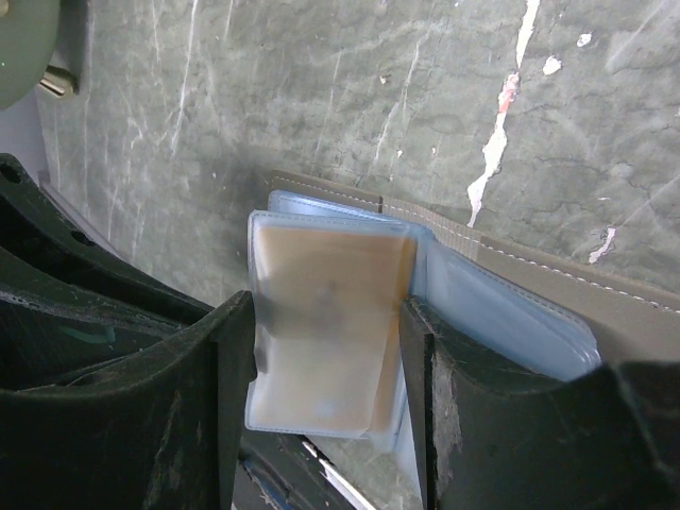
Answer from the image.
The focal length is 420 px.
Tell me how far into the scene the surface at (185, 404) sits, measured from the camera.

Roughly 3.3 inches.

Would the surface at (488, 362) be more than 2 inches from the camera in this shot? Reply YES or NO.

YES.

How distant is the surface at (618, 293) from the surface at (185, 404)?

Roughly 4.2 inches.

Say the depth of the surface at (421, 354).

Roughly 4.5 inches.

